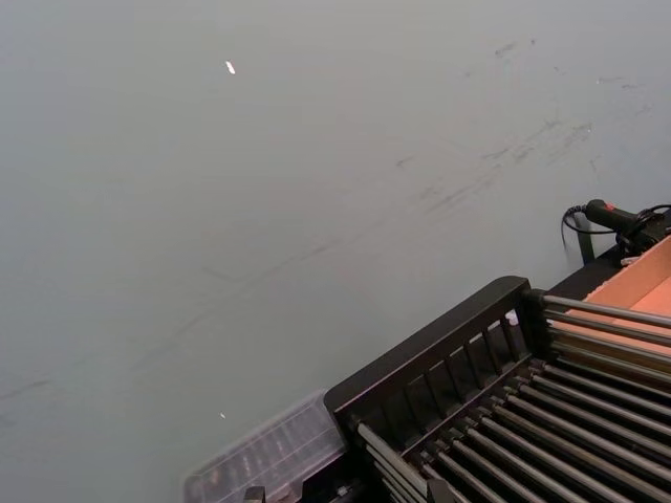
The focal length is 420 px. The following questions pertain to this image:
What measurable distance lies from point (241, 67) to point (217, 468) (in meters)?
0.40

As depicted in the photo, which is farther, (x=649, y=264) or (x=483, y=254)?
(x=483, y=254)

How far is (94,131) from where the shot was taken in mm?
357

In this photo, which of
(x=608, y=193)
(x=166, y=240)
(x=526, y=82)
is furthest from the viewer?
(x=608, y=193)

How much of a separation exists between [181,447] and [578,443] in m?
0.39

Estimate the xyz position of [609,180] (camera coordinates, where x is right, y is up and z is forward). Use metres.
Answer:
(0.405, 0.106, 0.617)

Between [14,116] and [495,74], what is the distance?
0.49 m

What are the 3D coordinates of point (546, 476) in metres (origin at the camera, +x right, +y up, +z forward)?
(0.150, -0.162, 0.297)

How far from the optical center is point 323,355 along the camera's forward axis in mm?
488

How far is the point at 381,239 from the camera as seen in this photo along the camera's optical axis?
0.48 meters

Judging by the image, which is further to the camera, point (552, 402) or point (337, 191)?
point (337, 191)

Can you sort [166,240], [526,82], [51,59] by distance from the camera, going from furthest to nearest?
1. [526,82]
2. [166,240]
3. [51,59]

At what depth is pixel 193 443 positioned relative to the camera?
0.46 meters

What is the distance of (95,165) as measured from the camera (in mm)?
365

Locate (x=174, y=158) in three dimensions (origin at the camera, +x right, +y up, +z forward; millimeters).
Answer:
(-152, 86, 383)

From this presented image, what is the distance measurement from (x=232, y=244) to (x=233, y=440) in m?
0.23

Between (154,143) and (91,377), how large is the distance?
0.785 ft

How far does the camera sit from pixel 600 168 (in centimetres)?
60.1

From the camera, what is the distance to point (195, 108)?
1.229 feet

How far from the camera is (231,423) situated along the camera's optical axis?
46.5cm

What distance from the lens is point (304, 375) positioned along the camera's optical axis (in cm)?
48.5

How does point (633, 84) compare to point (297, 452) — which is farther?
point (633, 84)

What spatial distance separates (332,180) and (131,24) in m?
0.22
